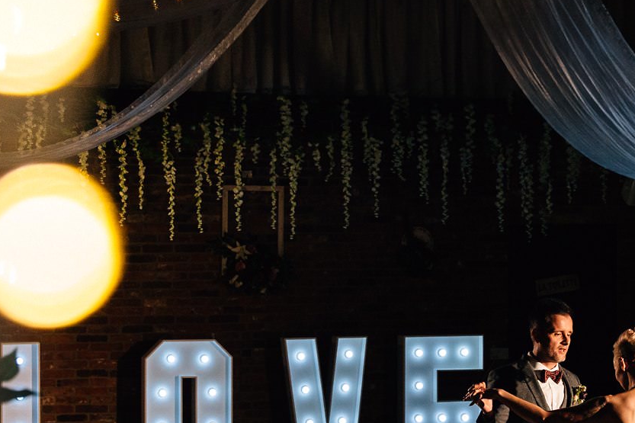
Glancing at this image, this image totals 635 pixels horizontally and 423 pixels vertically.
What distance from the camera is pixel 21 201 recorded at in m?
9.69

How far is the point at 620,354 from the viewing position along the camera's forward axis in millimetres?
5437

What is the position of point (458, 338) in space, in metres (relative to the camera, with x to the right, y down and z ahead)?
(1.02, 0.92, 10.24)

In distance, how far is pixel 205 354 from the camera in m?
9.82

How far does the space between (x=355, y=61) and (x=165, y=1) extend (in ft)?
15.2

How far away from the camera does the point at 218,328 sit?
10.1 m

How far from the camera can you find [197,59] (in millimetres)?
5856

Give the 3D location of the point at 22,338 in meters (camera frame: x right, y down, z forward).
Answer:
(-2.02, 0.87, 9.70)

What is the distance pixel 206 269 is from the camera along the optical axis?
1007 centimetres

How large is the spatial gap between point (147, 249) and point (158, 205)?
12.6 inches

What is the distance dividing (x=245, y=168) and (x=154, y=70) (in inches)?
44.9

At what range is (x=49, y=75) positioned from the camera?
882 centimetres

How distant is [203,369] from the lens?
9.81 m

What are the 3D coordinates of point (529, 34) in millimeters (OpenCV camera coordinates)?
(829, -691, 5582)

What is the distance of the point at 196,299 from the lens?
1004 centimetres

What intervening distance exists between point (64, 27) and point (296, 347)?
4445 mm
